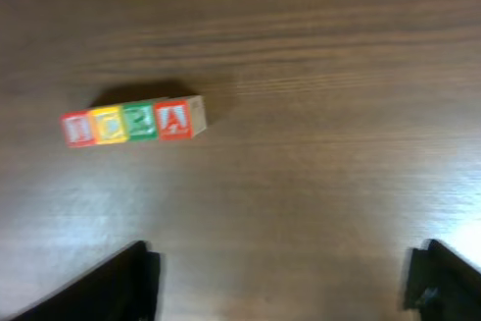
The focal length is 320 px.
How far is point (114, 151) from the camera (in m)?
0.30
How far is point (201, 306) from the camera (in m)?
0.34
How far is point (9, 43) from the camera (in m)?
0.29
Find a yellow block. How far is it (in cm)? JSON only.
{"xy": [110, 133], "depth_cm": 26.4}
